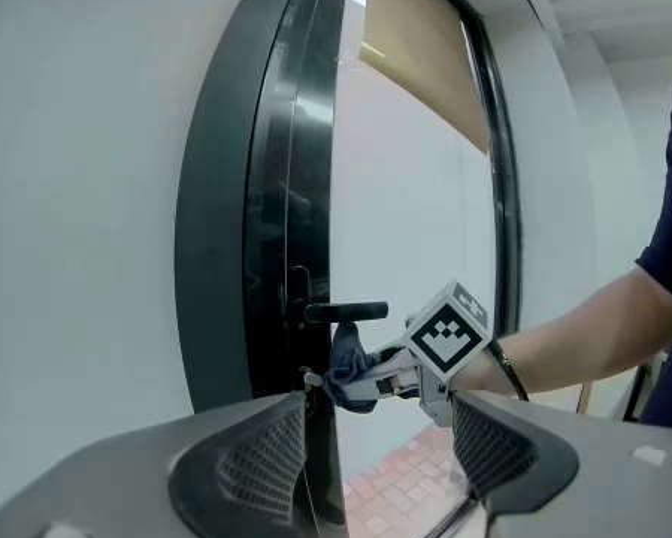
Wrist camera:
Measure the spot at pixel 315,320 to the spot at pixel 568,338, straight line.
Options: 58.2 centimeters | 20.0 centimeters | 28.6 centimeters | 40.8 centimeters
Answer: 28.6 centimeters
Depth to the spot at pixel 566,336, please.
Options: 15.1 centimeters | 7.2 centimeters
Answer: 15.1 centimeters
Could you estimate how far the spot at pixel 315,320 is from the camera?
Options: 27.0 centimeters | 53.2 centimeters | 74.7 centimeters | 37.9 centimeters
Answer: 27.0 centimeters
